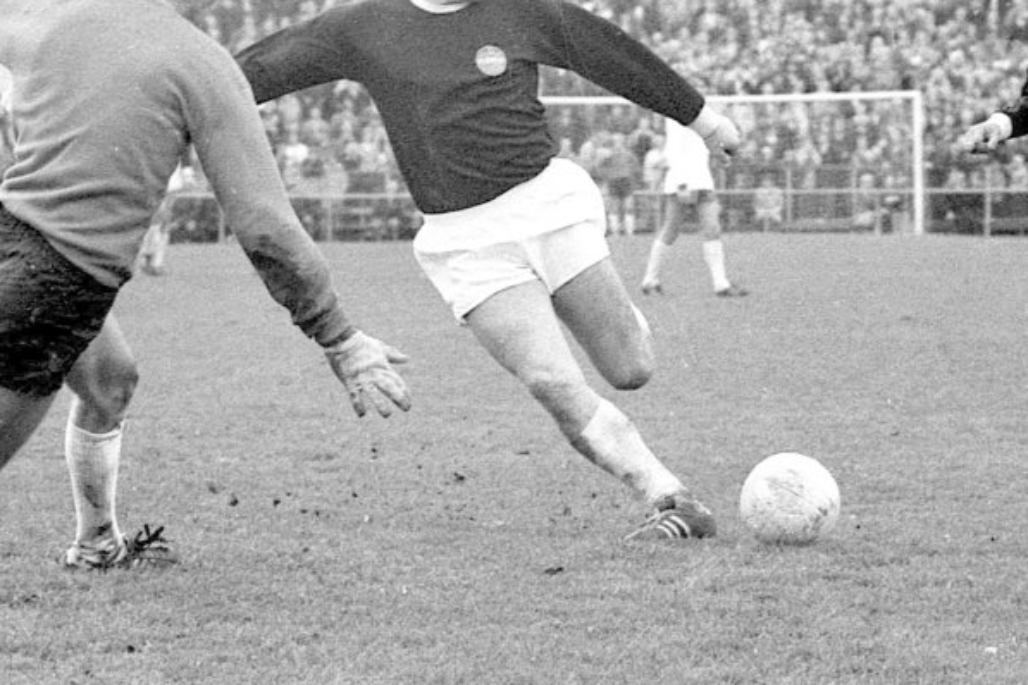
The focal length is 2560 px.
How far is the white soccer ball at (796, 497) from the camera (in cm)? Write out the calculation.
Edge pixels: (738, 501), (841, 501)
Actual size ≈ 31.5 cm
Size in the image = 841 - 738 = 103 px
Depth = focal length × actual size / size in the image = 2560 × 31.5 / 103 = 782.9 cm
